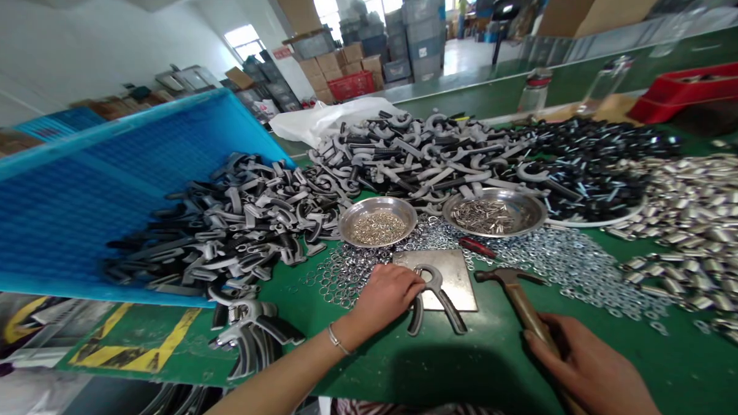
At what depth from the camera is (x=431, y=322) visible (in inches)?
12.13

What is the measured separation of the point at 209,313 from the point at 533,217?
75.2cm

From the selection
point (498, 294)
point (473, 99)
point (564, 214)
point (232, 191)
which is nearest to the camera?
point (498, 294)

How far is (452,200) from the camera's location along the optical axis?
44.5cm

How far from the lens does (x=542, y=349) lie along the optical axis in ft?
0.71

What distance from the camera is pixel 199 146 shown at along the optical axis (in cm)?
66.7

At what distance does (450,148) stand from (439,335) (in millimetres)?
600

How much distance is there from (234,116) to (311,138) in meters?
0.36

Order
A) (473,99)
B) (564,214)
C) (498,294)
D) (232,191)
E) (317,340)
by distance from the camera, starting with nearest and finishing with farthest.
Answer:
(317,340) < (498,294) < (564,214) < (232,191) < (473,99)

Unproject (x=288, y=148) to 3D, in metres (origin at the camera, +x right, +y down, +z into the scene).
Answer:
(-0.483, -0.474, 1.237)

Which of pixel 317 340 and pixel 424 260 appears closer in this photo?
pixel 317 340

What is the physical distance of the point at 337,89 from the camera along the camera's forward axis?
2861 mm

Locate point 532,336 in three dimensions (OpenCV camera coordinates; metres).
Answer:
(0.231, 0.245, 0.235)

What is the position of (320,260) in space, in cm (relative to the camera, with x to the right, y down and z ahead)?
(-12.3, 18.1, 48.3)

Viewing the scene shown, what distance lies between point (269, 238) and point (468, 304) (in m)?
0.52

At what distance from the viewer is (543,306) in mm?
271

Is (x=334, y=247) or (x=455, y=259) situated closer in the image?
(x=455, y=259)

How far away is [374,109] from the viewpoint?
92.1cm

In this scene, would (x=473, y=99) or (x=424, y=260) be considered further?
(x=473, y=99)

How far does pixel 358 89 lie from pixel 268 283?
3410 millimetres

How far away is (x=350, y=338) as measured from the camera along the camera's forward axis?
238mm

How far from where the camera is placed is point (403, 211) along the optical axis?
17.84 inches

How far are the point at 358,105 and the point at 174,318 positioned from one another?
113.4cm
